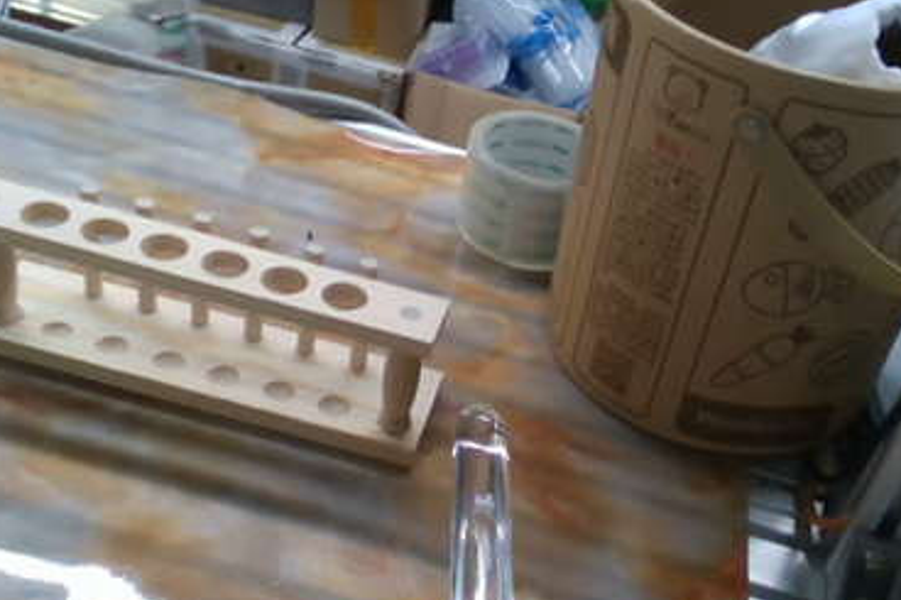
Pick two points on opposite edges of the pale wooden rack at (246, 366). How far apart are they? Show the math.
True size ≈ 9.4 cm
Opposite edges: (161, 398), (210, 218)
Apparent size = √((210 − 161)² + (398 − 218)²) = 187 px
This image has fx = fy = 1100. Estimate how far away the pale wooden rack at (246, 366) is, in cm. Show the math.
Distance from the camera = focal length × true size ÷ apparent size = 1100 × 9.4 ÷ 187 = 55.3 cm
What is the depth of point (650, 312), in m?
0.564
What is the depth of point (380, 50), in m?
2.047
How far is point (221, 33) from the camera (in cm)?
196.5
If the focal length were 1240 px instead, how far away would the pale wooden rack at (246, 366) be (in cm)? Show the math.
Distance from the camera = focal length × true size ÷ apparent size = 1240 × 9.4 ÷ 187 = 62.3 cm
